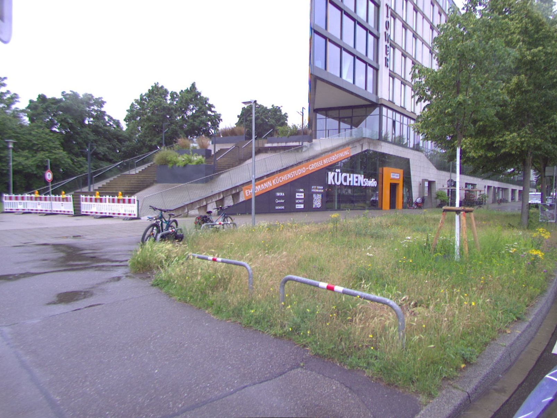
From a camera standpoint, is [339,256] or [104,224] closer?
[339,256]

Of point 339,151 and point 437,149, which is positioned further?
point 339,151

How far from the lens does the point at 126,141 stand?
4456 centimetres

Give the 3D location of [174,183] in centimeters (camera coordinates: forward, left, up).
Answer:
(2296, 688, 164)

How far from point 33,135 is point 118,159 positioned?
30.4ft

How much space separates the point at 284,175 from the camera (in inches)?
933

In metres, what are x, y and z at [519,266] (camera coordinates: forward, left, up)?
(5.52, -3.85, -0.89)

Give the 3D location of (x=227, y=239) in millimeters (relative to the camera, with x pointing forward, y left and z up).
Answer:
(7613, 1126, -639)

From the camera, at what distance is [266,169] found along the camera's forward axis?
936 inches

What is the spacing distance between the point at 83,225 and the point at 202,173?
379 inches

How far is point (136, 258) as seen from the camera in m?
6.39

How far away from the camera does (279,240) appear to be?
8.26 meters

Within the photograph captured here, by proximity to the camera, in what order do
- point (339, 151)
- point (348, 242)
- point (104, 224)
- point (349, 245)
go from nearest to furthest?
point (349, 245) < point (348, 242) < point (104, 224) < point (339, 151)

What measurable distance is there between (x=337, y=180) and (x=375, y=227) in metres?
15.7

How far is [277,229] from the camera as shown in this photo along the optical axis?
11.2 m

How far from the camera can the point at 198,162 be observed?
2248cm

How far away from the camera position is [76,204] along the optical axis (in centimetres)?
2047

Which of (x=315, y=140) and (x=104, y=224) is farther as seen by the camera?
(x=315, y=140)

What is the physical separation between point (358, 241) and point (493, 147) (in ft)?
29.0

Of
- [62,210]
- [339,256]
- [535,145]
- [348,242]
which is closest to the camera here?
[339,256]

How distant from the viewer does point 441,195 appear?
45.2 meters

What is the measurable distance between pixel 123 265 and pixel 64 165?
35.1 meters

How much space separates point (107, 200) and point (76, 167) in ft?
77.5
